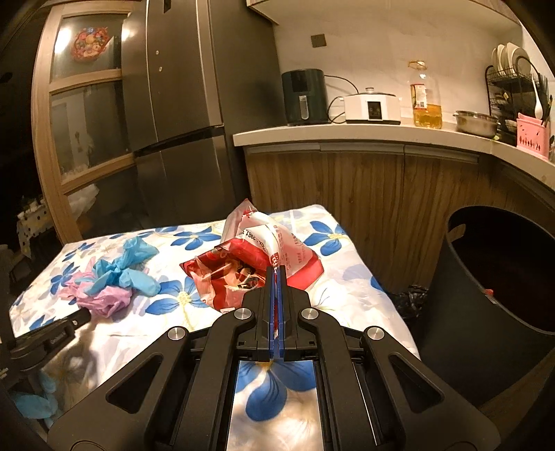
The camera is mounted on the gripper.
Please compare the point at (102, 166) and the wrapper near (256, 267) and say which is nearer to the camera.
The wrapper near (256, 267).
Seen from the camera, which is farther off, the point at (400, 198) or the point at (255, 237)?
The point at (400, 198).
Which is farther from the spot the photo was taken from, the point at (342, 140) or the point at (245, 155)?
The point at (245, 155).
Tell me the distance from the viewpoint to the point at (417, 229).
64.6 centimeters.
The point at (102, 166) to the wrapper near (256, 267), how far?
129.7 centimeters.
